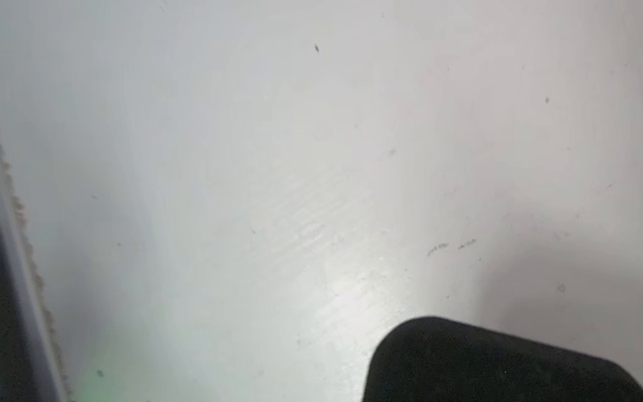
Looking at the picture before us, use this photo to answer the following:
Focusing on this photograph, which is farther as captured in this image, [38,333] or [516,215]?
[38,333]

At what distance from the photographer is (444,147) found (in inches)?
5.83

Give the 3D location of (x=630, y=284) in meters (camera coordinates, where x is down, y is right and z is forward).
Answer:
(0.025, 0.098, 0.113)

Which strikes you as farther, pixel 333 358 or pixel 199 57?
pixel 199 57

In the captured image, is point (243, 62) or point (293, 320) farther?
point (243, 62)

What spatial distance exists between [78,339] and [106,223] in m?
0.042

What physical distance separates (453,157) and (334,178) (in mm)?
46

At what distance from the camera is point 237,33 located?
0.194 metres

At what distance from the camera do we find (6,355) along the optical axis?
20.0 cm

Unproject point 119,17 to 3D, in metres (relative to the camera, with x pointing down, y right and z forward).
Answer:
(-0.072, -0.079, 0.219)

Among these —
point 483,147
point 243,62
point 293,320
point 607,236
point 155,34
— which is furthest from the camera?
point 155,34

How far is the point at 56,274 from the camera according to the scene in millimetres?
210

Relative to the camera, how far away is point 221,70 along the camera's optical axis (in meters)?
0.194

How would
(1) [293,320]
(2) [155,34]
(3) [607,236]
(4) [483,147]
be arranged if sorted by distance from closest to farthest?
(3) [607,236], (4) [483,147], (1) [293,320], (2) [155,34]

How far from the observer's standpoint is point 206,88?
195mm

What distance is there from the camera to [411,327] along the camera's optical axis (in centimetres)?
7.7

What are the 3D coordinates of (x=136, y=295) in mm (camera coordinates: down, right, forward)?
(34, -66, 193)

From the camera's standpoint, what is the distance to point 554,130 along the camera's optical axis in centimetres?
13.2

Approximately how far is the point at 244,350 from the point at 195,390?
0.075ft

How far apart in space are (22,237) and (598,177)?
22.7 cm

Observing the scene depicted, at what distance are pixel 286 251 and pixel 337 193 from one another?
0.028 meters

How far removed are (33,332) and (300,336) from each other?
10.8cm

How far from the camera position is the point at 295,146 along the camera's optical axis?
17.4 centimetres
